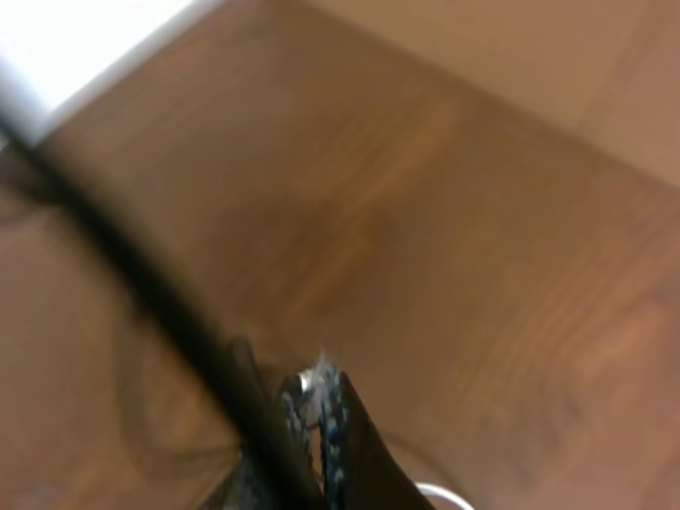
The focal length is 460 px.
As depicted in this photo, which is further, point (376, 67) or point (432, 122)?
point (376, 67)

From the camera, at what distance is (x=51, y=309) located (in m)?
0.367

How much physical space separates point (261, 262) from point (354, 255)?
0.249ft

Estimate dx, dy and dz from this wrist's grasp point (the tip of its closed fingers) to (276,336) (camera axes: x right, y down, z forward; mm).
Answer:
(-39, 26, 248)

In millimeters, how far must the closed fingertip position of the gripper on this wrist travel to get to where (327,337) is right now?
245

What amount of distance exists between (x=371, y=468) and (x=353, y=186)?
34.7 cm

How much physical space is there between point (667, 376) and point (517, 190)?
162 millimetres

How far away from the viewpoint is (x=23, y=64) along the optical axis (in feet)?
1.274

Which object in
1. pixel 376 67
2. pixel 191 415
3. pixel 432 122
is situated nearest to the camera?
pixel 191 415

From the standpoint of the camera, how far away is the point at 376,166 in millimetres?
404

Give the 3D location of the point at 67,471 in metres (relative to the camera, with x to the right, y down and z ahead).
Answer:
(-0.193, 0.153, 0.309)

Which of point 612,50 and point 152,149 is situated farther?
point 152,149

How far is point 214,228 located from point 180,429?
16.3 cm

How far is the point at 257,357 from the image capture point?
0.336 meters

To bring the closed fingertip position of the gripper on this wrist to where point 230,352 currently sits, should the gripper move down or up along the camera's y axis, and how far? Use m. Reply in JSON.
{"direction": "down", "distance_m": 0.038}

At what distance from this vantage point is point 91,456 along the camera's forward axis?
31.2 cm

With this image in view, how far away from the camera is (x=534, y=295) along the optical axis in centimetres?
34.1

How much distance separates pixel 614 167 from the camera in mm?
384

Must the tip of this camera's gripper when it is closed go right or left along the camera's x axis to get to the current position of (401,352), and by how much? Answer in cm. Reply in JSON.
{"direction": "right", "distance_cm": 5.1}

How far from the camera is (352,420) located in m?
0.074

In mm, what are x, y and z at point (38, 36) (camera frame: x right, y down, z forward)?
(-267, -195, 384)

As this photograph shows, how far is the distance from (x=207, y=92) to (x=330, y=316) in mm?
276

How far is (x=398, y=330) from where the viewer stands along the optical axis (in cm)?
33.7

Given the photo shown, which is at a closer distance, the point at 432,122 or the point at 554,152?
the point at 554,152

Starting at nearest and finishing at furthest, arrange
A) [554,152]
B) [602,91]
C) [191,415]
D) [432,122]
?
[191,415] → [602,91] → [554,152] → [432,122]

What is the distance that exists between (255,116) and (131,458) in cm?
31.4

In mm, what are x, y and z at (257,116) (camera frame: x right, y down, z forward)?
(-81, -135, 443)
